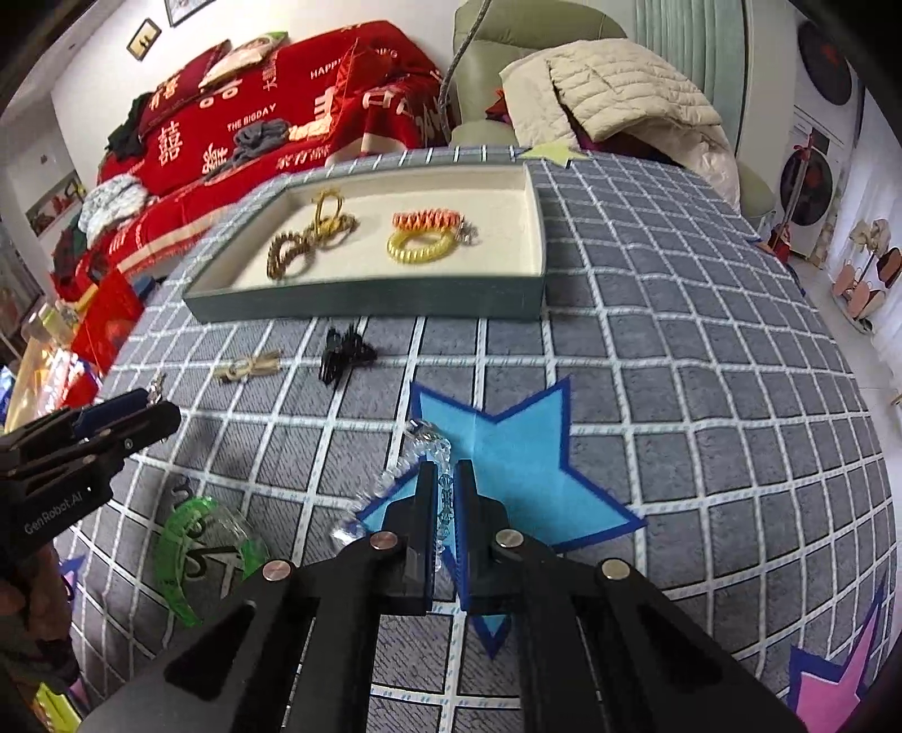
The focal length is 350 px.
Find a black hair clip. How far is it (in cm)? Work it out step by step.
Position in the image: (349, 349)
Endpoints: (320, 365), (362, 337)
Apparent size = √((362 − 320)² + (365 − 337)²) = 50 px
Real size ≈ 2.9 cm
Depth = focal length × real size / apparent size = 350 × 2.9 / 50 = 20.3 cm
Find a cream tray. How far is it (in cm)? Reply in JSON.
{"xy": [493, 276], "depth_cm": 18.5}
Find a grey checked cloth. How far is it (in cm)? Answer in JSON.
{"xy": [721, 416], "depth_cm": 15.3}
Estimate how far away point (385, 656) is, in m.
0.112
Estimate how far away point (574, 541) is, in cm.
13.3
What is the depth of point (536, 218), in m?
0.232
